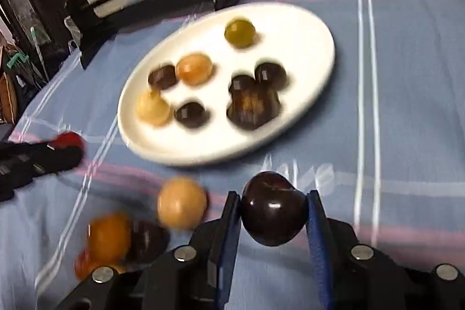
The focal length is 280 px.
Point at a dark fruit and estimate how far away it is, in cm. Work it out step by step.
Position in the image: (274, 210)
Edges: (244, 187), (298, 232)
Size in the image = √((298 - 244)² + (232 - 187)²) = 70 px
Real size ≈ 2.9 cm
Depth = focal length × real size / size in the image = 280 × 2.9 / 70 = 11.6 cm
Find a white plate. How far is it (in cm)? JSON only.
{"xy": [295, 38], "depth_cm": 32.6}
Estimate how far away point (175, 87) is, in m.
0.337
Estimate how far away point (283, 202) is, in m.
0.110
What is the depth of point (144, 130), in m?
0.288
